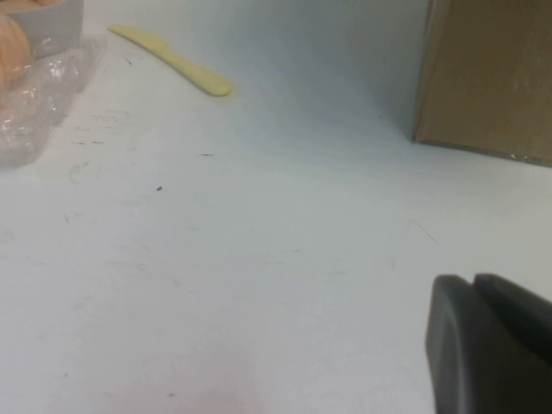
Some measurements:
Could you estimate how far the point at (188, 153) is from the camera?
0.364 meters

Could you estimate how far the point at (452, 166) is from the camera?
0.357 meters

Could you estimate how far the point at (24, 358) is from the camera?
0.242 meters

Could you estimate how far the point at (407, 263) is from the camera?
0.290 meters

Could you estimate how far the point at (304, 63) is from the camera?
0.468 meters

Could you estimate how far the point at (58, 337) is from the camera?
0.251 meters

